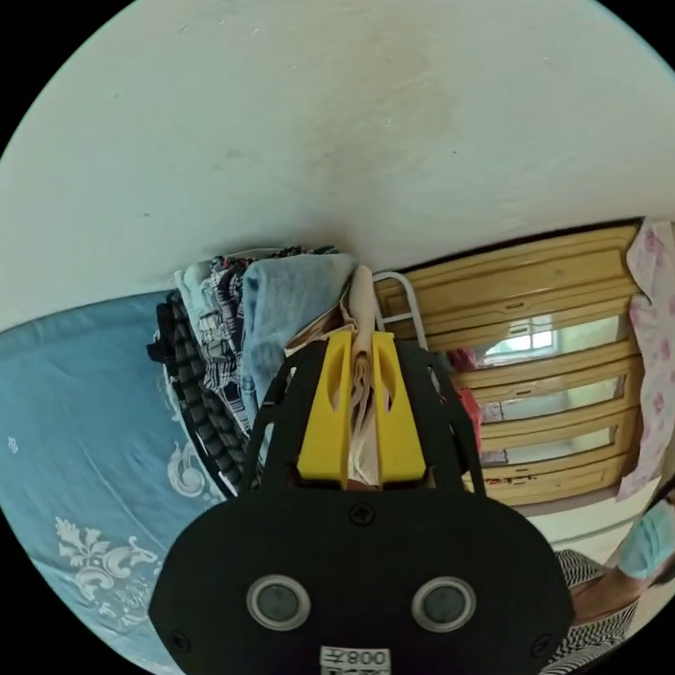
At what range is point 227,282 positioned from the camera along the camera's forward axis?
254 millimetres

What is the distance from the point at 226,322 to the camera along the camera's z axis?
261 millimetres

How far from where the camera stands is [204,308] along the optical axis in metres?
0.278

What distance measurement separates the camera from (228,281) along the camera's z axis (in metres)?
0.253
